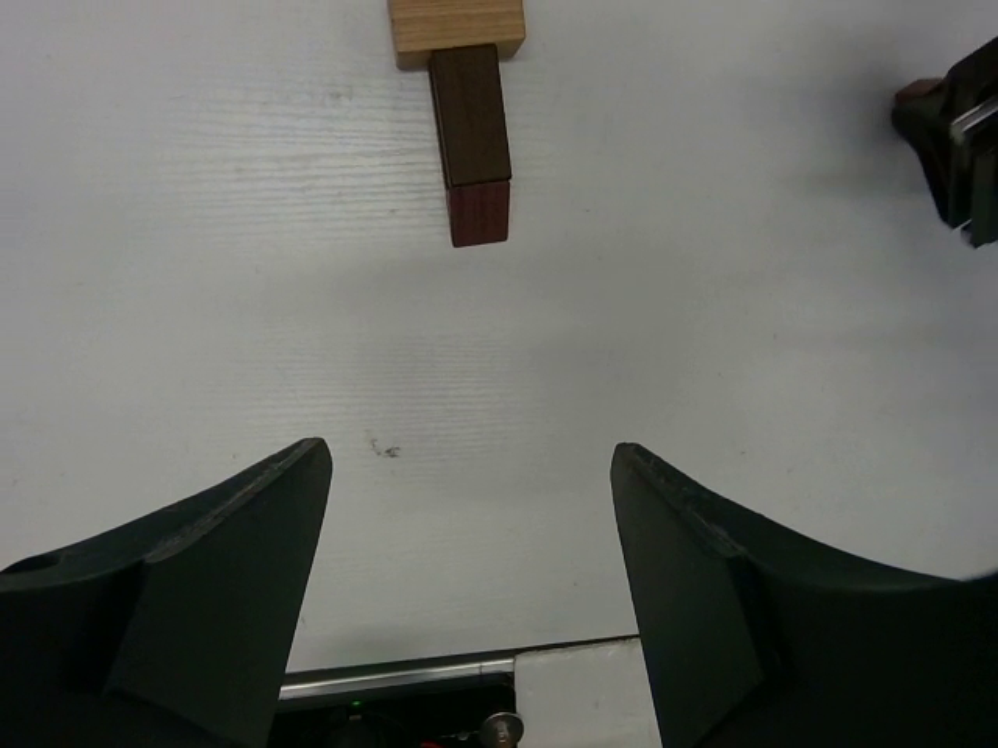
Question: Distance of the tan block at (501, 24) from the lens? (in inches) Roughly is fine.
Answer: 11 in.

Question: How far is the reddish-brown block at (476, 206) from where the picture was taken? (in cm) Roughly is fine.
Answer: 30 cm.

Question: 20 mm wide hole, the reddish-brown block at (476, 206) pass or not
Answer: No.

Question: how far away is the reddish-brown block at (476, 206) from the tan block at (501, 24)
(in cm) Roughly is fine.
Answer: 8 cm.

